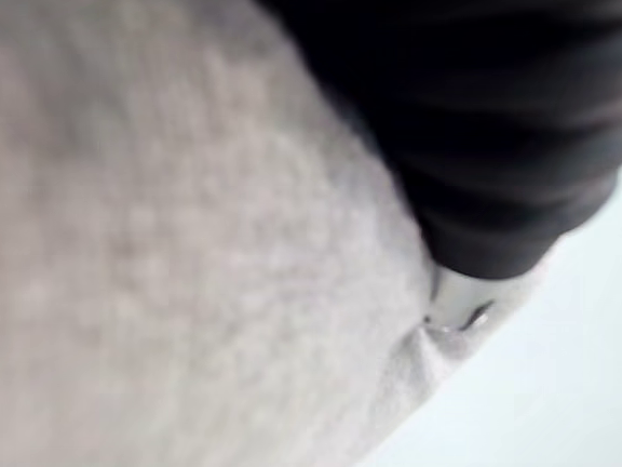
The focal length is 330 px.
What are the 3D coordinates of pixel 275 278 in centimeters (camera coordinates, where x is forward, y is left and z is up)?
(6.3, 0.7, -0.9)

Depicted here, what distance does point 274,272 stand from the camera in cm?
6.2

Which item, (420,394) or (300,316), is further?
(420,394)

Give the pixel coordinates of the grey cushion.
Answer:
(156, 259)

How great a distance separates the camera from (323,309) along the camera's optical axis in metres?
0.074

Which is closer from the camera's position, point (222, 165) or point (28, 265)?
point (222, 165)

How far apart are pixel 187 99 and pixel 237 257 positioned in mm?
28

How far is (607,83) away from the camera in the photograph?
48 mm

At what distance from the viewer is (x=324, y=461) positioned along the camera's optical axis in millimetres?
107

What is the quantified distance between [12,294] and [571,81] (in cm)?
12.3

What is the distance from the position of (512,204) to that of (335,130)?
0.126 ft

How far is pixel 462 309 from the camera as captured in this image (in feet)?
0.287

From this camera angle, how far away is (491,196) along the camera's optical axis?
0.217 ft

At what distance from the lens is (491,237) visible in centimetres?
6.8

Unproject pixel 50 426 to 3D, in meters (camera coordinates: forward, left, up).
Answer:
(0.086, 0.070, -0.052)

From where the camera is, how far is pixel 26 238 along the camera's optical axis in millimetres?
80
